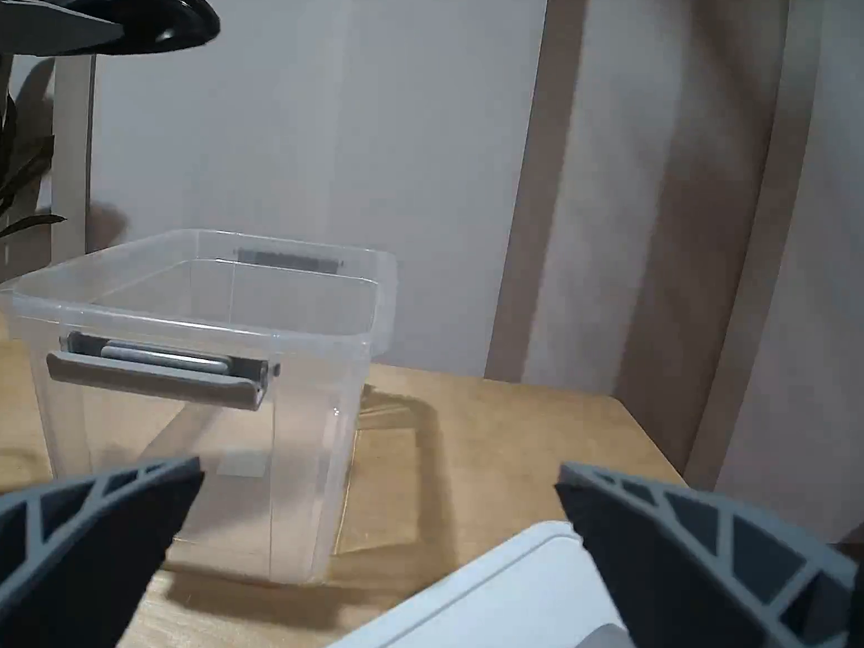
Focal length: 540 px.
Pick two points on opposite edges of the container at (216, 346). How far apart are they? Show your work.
Actual size: about 16.4 cm
Opposite edges: (35, 380), (355, 420)
Apparent size = sqrt((355 - 35)^2 + (420 - 380)^2) = 322 px
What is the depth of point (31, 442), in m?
0.426
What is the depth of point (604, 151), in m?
1.595
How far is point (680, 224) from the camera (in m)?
1.630
